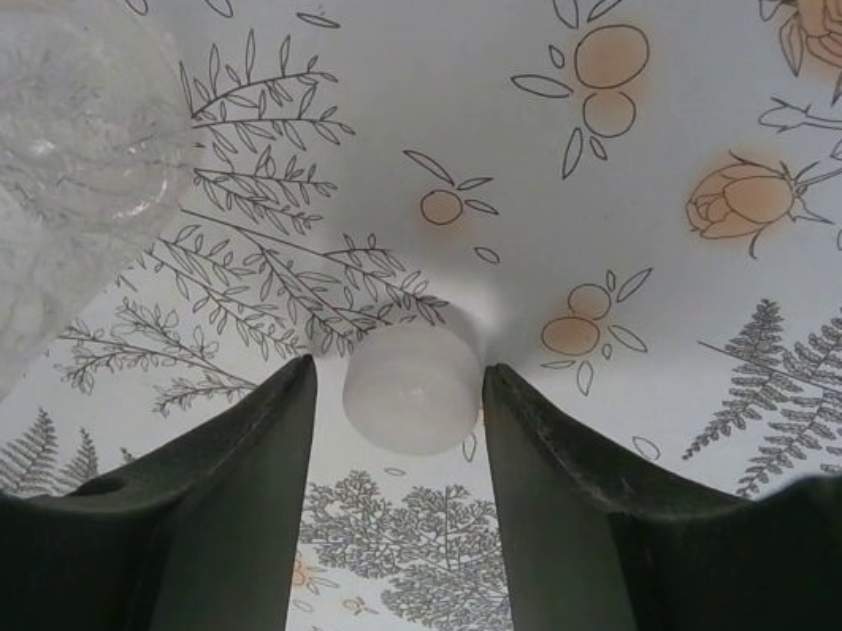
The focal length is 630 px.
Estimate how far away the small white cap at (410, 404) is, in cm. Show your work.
Physical size ≈ 3.2 cm
Opposite edges: (402, 454), (424, 321)
Size in the image = √((424 - 402)² + (454 - 321)²) = 135 px
Depth = focal length · physical size / size in the image = 630 · 3.2 / 135 = 14.9 cm
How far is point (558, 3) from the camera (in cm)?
10.6
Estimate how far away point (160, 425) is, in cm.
17.6
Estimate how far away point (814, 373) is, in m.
0.140
